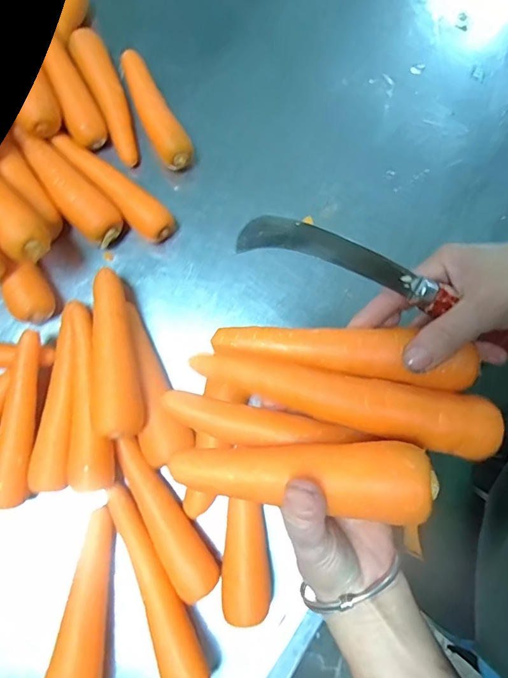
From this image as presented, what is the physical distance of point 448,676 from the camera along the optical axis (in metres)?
0.248

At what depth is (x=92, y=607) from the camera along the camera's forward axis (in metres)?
0.378

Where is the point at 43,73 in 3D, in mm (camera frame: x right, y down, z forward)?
(-226, -285, 466)

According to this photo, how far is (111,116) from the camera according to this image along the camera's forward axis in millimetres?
494

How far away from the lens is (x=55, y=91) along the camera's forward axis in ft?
1.545

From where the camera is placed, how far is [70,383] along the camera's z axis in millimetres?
412

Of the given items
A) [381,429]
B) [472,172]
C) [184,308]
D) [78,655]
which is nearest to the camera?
[381,429]

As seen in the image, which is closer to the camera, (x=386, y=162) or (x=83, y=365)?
(x=83, y=365)

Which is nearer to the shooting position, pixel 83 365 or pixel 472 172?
pixel 83 365

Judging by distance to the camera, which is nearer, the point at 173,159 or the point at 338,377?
the point at 338,377

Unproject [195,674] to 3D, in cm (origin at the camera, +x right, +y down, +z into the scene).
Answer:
(-4.9, 28.4, 36.7)

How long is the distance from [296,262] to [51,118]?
0.304 metres

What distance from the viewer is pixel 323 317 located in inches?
18.46

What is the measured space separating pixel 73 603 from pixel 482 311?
1.276 feet

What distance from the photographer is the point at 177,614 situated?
15.10 inches

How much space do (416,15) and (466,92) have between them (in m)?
0.125

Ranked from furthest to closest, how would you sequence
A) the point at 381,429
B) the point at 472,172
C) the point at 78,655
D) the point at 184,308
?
the point at 472,172 → the point at 184,308 → the point at 78,655 → the point at 381,429

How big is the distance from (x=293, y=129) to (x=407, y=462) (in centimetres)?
43.9

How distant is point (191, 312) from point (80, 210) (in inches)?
6.10

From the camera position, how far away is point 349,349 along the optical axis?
268 millimetres

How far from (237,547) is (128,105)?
1.598 feet

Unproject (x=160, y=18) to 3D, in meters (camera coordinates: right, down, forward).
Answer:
(-0.120, -0.411, 0.557)

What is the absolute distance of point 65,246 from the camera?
1.556ft
